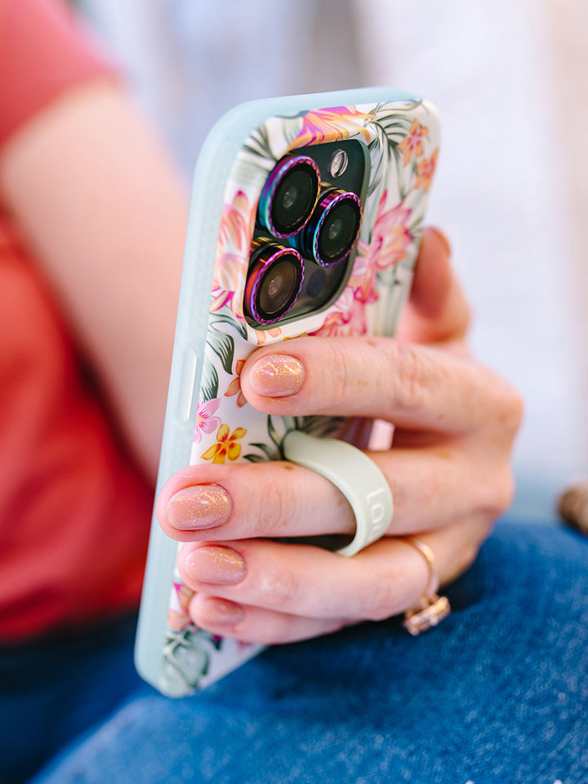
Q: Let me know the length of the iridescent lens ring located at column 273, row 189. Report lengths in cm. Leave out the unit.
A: 1.5
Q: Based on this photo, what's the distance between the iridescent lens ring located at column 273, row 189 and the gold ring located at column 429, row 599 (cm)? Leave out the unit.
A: 11.8
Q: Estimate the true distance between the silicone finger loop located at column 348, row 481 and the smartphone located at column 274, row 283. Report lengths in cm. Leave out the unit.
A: 4.7
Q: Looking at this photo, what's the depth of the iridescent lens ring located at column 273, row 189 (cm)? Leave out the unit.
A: 16.7
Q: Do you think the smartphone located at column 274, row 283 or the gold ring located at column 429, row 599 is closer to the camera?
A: smartphone
